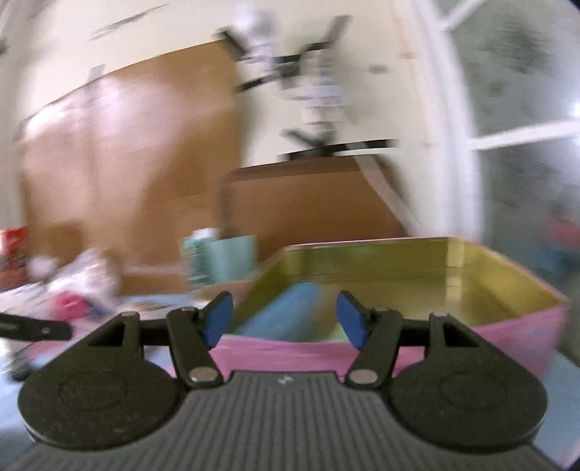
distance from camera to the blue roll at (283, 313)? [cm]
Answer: 26.7 cm
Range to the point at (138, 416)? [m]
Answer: 0.039 m
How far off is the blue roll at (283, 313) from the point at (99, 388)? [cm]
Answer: 23.3 cm
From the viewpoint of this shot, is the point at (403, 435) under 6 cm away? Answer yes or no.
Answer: yes
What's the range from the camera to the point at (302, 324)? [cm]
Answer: 26.6 cm
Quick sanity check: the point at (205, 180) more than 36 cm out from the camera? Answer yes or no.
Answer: yes
